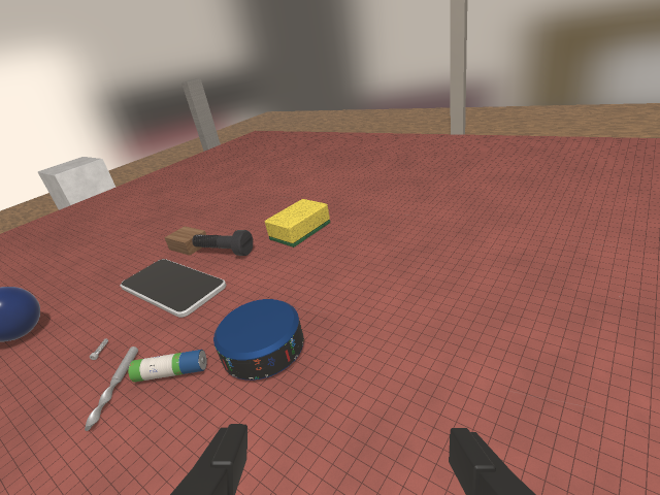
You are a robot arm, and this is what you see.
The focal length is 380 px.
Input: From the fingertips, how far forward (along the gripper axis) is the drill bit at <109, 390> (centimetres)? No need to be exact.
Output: Estimated 24 centimetres.
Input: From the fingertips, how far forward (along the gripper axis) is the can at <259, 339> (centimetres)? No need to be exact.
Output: Estimated 23 centimetres.
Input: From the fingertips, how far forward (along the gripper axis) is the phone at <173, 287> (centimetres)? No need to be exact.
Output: Estimated 39 centimetres.
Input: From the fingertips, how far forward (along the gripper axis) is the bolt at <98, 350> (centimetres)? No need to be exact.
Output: Estimated 30 centimetres.
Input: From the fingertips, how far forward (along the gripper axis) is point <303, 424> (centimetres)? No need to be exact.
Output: Estimated 18 centimetres.
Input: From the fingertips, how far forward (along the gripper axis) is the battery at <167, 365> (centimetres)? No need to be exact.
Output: Estimated 25 centimetres.
